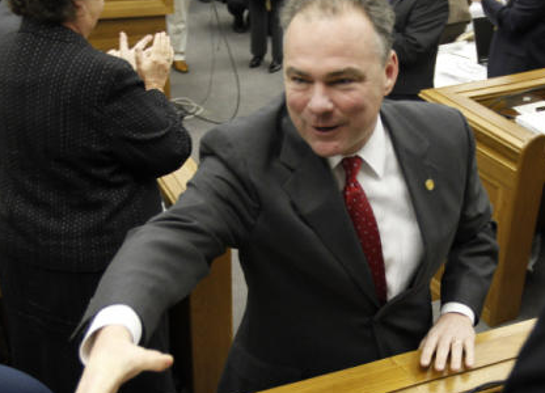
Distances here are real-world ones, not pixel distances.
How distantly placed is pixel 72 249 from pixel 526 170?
1.90 m

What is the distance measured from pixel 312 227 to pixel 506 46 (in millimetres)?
2860

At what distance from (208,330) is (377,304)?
950 millimetres

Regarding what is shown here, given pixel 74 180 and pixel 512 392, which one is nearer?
pixel 512 392

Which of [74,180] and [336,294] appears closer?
[336,294]

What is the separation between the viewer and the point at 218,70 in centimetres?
630

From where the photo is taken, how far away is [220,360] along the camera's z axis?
254cm

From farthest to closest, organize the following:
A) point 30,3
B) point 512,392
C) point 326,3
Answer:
1. point 30,3
2. point 326,3
3. point 512,392

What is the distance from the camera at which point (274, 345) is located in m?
1.75

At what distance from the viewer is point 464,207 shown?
182 cm

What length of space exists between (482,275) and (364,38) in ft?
2.08

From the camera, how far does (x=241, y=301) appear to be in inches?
136

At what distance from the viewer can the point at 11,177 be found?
2166 mm

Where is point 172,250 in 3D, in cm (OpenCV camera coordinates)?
(-20, 11, 145)

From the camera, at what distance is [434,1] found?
380cm

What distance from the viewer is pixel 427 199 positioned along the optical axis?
1698 mm

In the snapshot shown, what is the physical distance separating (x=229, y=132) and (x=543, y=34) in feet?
9.28

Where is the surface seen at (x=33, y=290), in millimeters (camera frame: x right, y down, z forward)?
(-726, 286, 2225)

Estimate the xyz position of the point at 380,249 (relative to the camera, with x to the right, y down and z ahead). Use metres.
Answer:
(0.24, 0.12, 1.68)

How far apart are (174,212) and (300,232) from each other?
27 cm

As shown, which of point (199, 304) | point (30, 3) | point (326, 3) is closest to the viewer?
point (326, 3)

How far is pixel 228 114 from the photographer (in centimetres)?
539
